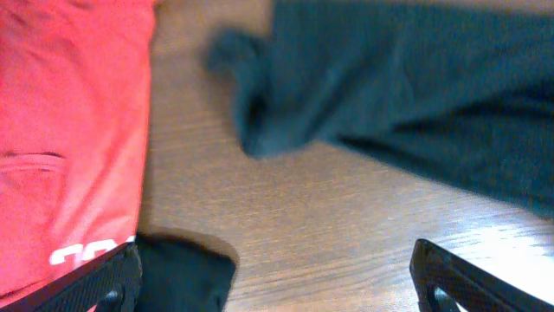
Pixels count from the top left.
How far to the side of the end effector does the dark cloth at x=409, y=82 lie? 0.131 metres right
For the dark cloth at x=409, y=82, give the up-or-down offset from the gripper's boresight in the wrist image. 0.015 metres up
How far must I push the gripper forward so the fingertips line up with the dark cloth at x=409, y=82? Approx. 0.213 metres
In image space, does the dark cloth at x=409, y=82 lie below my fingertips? No
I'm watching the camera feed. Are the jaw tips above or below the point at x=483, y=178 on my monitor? Below
